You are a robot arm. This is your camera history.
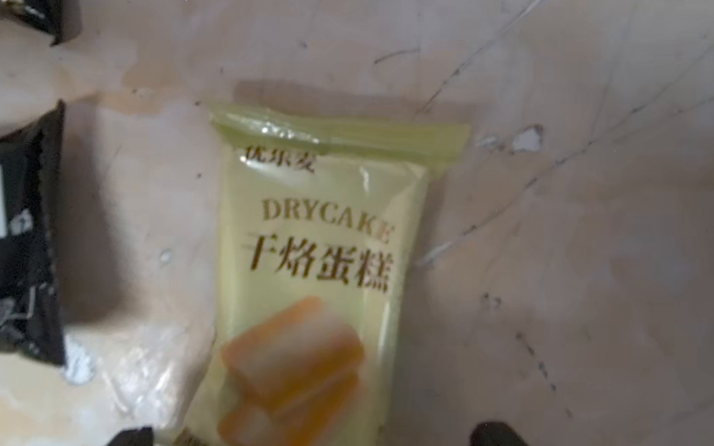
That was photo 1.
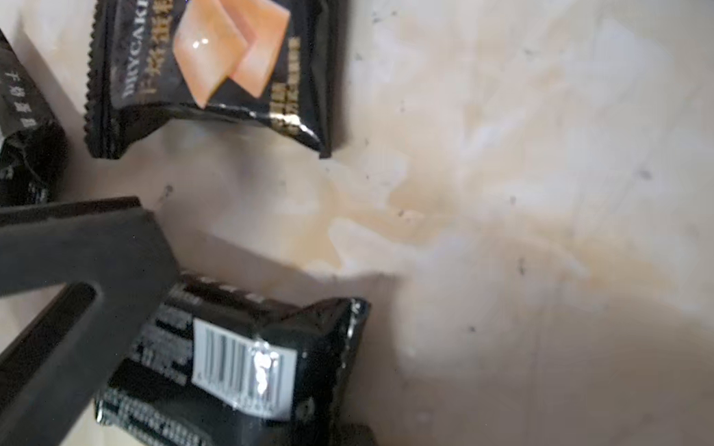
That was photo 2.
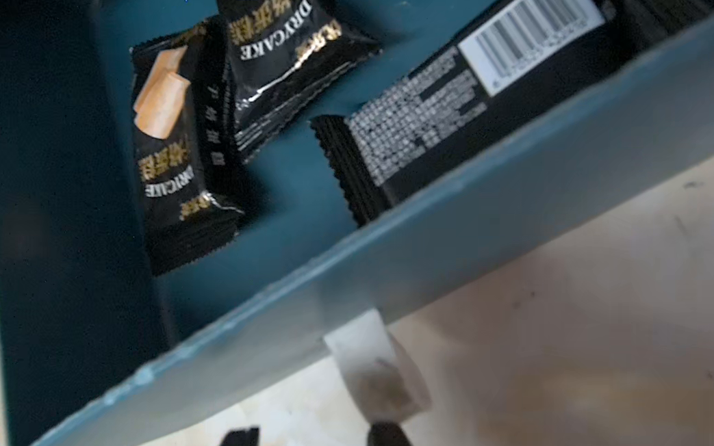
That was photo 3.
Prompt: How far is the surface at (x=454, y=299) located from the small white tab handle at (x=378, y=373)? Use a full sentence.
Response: The actual distance between the surface at (x=454, y=299) and the small white tab handle at (x=378, y=373) is close to 4.0 cm.

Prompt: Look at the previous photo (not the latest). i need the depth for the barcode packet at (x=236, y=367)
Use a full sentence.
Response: As far as I can tell, the barcode packet at (x=236, y=367) is 9.7 cm from the camera.

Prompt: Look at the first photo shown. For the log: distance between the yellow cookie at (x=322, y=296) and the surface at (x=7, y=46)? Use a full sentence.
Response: The distance of the yellow cookie at (x=322, y=296) from the surface at (x=7, y=46) is about 9.9 cm.

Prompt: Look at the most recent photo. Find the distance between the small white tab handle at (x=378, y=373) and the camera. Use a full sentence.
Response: The estimated depth of the small white tab handle at (x=378, y=373) from the camera is 9.5 cm.

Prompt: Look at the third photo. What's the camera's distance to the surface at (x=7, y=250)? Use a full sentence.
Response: The z-distance from the camera to the surface at (x=7, y=250) is 13.2 cm.

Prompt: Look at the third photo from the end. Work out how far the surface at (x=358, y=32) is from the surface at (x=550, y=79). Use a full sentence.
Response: Taking depth into account, the surface at (x=358, y=32) and the surface at (x=550, y=79) are 4.5 cm apart.

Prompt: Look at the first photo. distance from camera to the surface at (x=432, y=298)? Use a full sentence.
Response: As far as I can tell, the surface at (x=432, y=298) is 11.0 cm from the camera.

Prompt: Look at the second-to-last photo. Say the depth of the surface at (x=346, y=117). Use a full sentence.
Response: Looking through the camera, the surface at (x=346, y=117) is about 10.6 cm away.

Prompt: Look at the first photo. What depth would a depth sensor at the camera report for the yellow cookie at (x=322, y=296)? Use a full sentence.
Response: The yellow cookie at (x=322, y=296) appears at a camera distance of 9.3 cm.

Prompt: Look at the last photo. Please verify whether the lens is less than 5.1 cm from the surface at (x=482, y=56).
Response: No.

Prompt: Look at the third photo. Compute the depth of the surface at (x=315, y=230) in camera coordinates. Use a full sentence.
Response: Measured from the camera, the surface at (x=315, y=230) is 14.6 cm away.

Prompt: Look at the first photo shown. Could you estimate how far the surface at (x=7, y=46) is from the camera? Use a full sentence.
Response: The image puts the surface at (x=7, y=46) at a depth of 10.5 cm.

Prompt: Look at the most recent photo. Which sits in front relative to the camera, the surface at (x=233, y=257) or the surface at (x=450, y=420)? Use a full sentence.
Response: The nearer to the camera, of the surface at (x=233, y=257) and the surface at (x=450, y=420), is the surface at (x=450, y=420).

